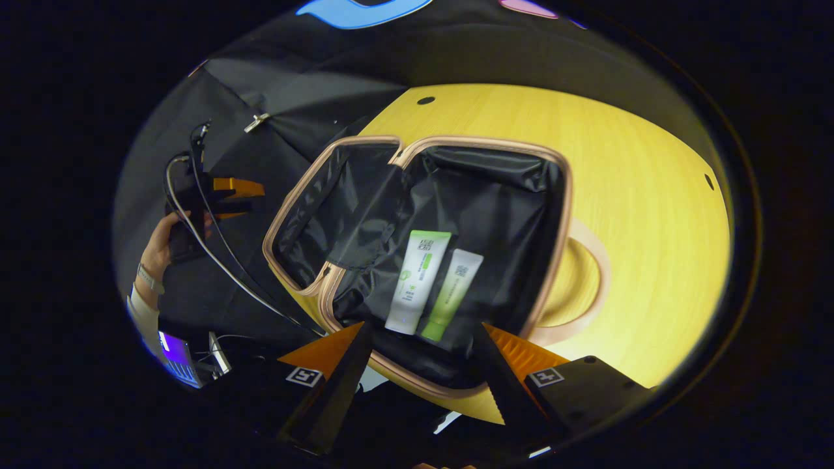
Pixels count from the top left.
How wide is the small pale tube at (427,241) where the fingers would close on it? about 4.0 centimetres
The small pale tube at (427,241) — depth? about 27.2 centimetres
